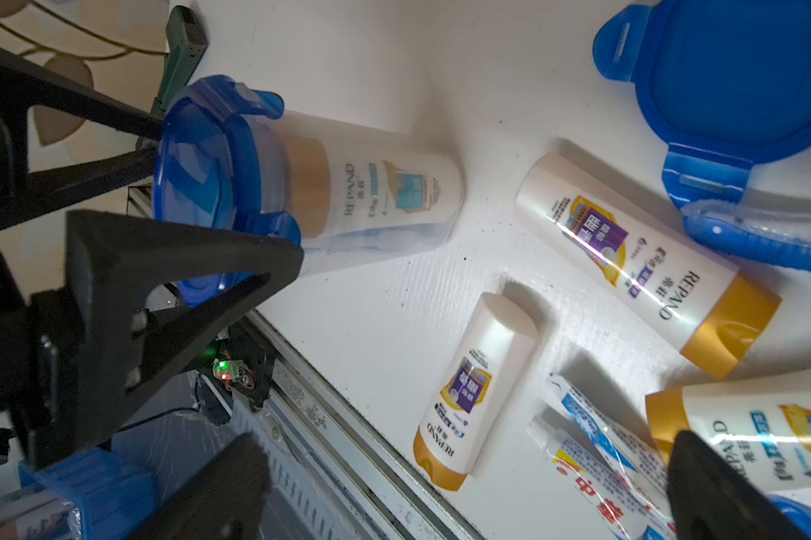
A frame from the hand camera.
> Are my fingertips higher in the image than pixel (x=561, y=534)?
yes
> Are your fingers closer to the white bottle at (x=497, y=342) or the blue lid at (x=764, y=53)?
white bottle
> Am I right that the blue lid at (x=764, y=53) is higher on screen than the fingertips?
yes
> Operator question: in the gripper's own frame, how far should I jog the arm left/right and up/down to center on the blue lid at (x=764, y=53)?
right by 121 mm, up by 64 mm
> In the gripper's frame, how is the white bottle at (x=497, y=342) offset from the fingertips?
right by 19 mm, down by 75 mm, forward by 118 mm
